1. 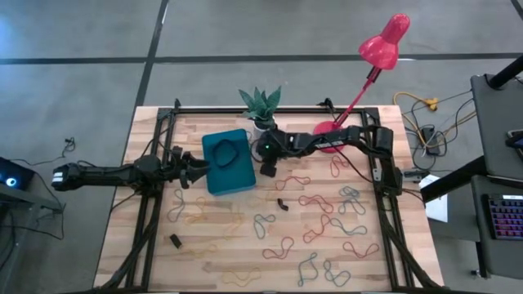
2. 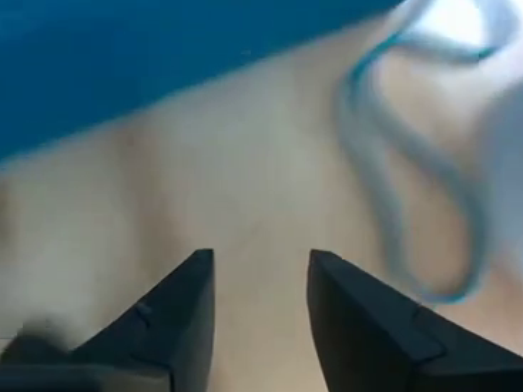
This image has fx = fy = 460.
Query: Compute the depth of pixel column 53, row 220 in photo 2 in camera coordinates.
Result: ~12.7 cm
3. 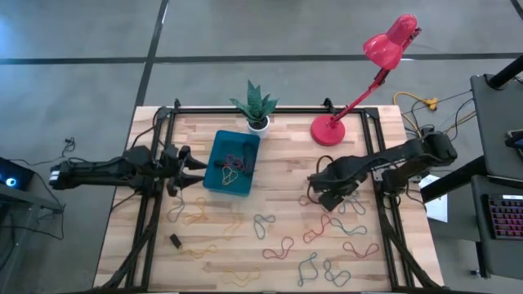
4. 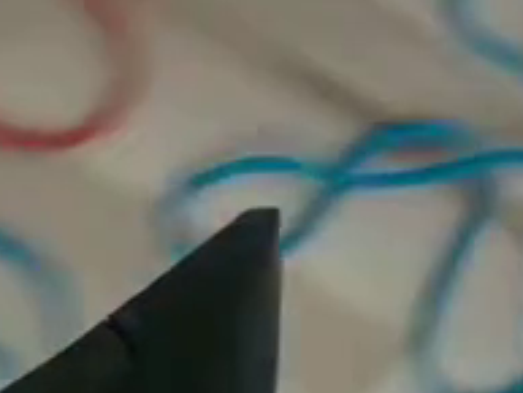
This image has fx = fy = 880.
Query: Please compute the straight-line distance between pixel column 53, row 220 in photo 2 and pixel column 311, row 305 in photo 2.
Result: ~7.5 cm
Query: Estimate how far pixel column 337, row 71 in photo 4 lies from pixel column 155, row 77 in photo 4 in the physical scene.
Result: ~3.3 cm
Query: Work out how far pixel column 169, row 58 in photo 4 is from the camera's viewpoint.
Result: ~16.0 cm
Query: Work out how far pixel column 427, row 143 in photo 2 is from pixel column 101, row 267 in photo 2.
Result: ~11.4 cm
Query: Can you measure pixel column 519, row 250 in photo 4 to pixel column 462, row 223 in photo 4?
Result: ~1.6 cm
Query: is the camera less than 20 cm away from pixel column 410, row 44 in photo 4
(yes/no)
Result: yes
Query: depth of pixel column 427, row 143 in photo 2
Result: ~16.4 cm
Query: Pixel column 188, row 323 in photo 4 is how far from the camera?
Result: ~7.6 cm
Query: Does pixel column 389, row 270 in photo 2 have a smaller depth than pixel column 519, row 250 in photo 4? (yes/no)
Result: yes
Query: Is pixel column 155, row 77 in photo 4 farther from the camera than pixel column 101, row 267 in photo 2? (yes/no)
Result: yes
